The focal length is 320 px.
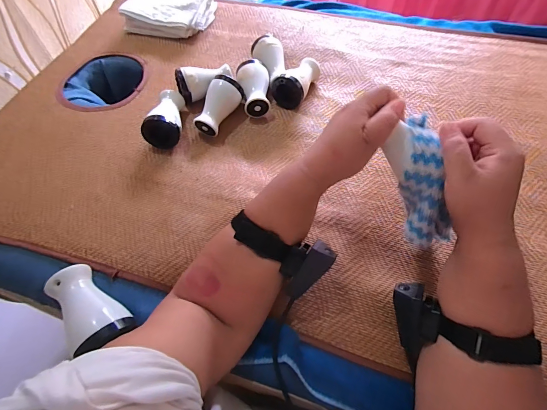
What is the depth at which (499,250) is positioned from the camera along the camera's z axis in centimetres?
29.2

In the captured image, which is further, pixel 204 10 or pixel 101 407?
pixel 204 10

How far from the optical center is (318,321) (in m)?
0.39

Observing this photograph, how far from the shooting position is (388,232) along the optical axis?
435mm

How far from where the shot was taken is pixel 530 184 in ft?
1.56

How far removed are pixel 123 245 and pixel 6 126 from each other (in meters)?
0.35

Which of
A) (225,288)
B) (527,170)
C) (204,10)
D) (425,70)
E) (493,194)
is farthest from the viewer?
(204,10)

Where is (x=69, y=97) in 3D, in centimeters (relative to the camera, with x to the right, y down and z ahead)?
(-38.2, -20.1, 59.6)

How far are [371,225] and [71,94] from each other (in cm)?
59.1

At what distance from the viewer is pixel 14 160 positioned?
0.51m

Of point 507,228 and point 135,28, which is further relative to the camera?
point 135,28

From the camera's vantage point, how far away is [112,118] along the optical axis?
565 millimetres

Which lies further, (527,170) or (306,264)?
(527,170)

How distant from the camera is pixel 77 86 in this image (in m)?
0.62

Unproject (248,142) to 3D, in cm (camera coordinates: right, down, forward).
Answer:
(-4.2, -10.7, 54.3)

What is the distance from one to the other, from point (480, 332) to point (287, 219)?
0.21 m

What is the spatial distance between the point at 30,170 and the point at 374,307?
21.29 inches

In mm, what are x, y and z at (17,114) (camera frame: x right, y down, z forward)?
(-461, -162, 574)

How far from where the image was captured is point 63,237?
445 millimetres

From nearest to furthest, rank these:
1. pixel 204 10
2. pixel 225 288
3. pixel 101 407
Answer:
1. pixel 101 407
2. pixel 225 288
3. pixel 204 10

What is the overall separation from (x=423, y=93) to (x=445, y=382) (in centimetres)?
46.1

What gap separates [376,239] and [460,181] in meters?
0.15

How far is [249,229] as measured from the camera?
0.35 metres
